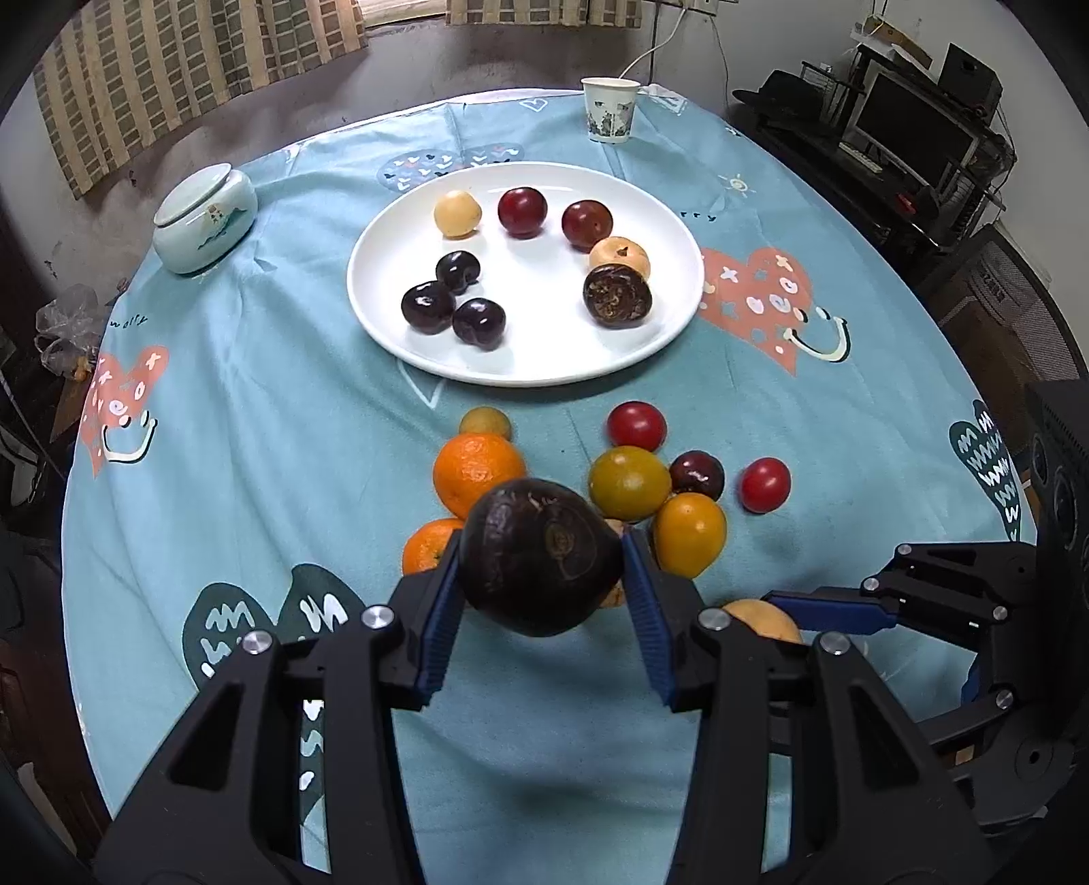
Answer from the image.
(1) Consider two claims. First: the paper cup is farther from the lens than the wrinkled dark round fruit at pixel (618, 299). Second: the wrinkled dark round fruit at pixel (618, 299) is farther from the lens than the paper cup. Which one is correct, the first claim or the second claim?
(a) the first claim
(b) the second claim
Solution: (a)
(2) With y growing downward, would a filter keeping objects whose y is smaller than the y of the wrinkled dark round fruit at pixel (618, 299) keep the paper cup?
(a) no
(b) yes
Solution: (b)
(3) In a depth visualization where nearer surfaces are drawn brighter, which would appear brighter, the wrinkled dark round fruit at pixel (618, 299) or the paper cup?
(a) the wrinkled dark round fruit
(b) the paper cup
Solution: (a)
